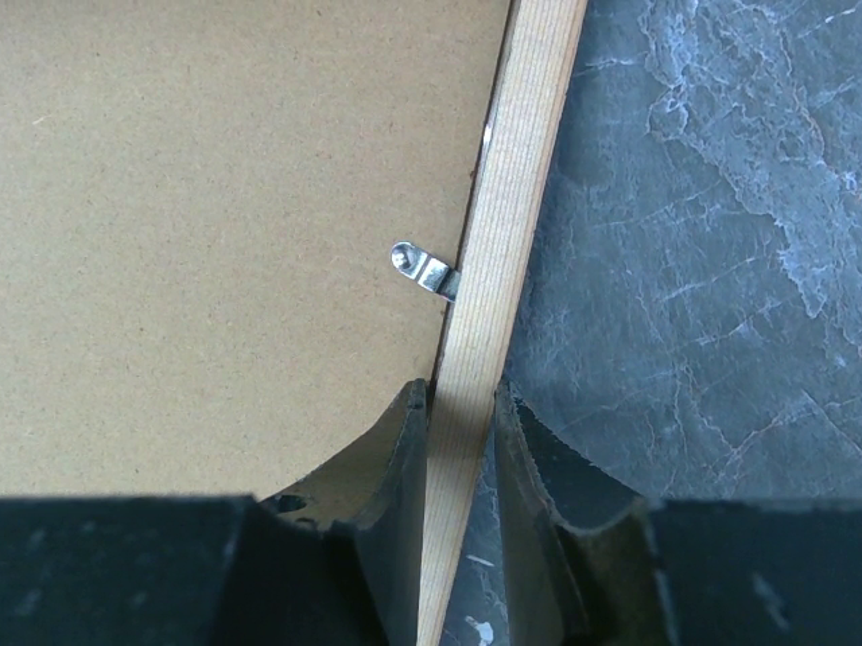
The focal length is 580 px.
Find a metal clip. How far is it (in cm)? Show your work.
Location: (424, 273)
Opposite edges: (392, 249), (457, 290)
Apparent size = sqrt((457 - 392)^2 + (290 - 249)^2) = 77 px
Real size ≈ 2.0 cm
Depth = focal length * real size / apparent size = 580 * 2.0 / 77 = 15.1 cm
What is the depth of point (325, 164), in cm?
14.9
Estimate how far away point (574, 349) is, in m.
0.159
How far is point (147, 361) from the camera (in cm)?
15.8
